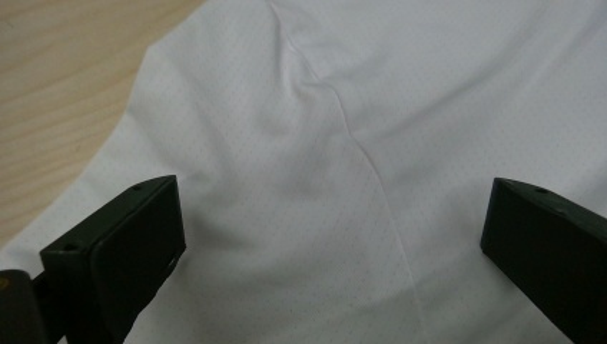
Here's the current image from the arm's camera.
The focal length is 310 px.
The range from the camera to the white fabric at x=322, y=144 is 11.7 centimeters.
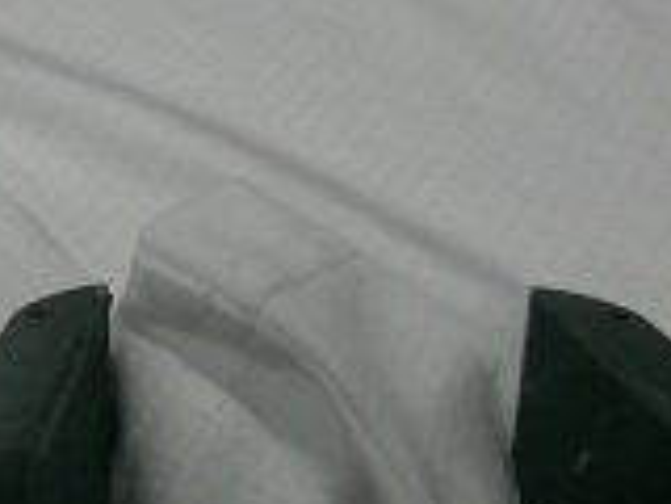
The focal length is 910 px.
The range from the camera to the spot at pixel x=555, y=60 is 15.0 centimeters.
